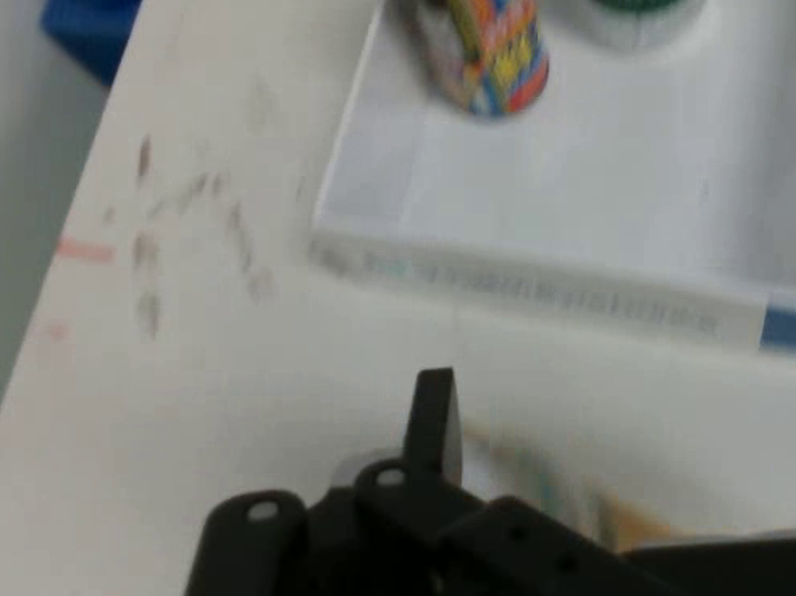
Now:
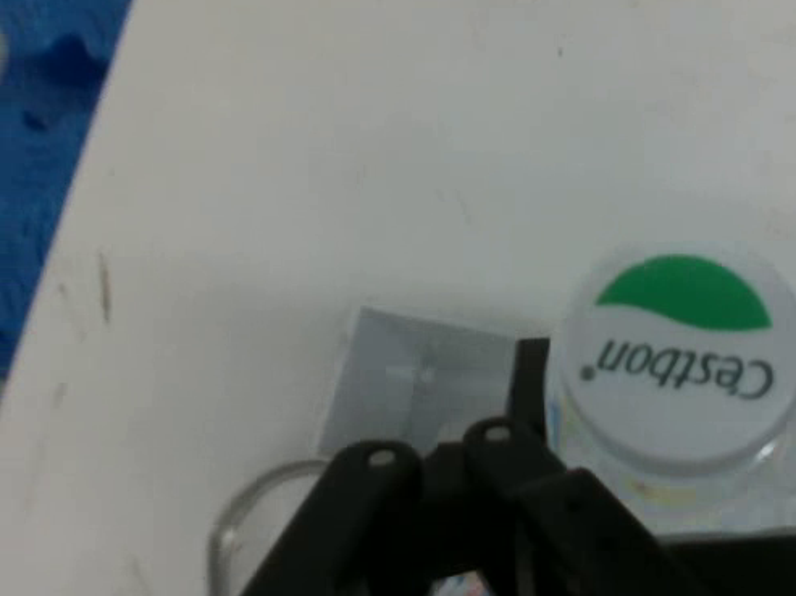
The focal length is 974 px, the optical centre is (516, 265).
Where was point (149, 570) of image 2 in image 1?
[271, 97]
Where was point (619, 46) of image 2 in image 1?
out of view
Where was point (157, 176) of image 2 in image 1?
out of view
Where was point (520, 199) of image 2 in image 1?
out of view
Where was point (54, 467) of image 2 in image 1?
[191, 35]
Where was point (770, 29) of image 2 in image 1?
out of view
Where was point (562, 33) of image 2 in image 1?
out of view
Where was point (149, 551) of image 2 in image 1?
[271, 84]
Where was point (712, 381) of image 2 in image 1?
out of view
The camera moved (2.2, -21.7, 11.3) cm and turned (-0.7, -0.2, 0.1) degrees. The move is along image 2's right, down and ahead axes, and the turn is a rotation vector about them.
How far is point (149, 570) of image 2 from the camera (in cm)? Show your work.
Match in image 1: (271, 97)
Lens distortion: small
Corrected for the turn = (271, 97) rotated by (0.7, 0.2, -0.1) degrees = (274, 85)
Shift in y = 85 - 570 = -485 px
Pixels from centre = 85 - 265 = -180 px
Depth = (focal length * move down - pixels from centre * move ahead) / shift = (974 * (-21.7) - (-180) * 11.3) / (-485) = (-21135.8 - (-2034)) / (-485) = -19101.8 / (-485) = 39.4 cm
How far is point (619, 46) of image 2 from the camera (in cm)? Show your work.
Match in image 1: out of view, so can't triangulate
Depth ≈ 42.9 cm
